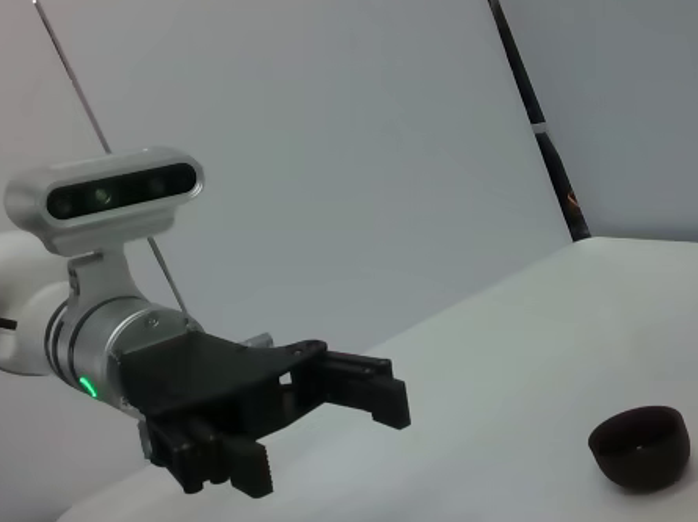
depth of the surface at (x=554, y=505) Its depth is about 520 mm.
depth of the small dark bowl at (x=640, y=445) Its depth is about 508 mm.
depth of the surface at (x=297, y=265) Its depth is about 902 mm.
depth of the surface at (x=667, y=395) Its depth is about 591 mm.
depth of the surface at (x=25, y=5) Its depth is about 802 mm.
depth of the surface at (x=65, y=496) Its depth is about 841 mm.
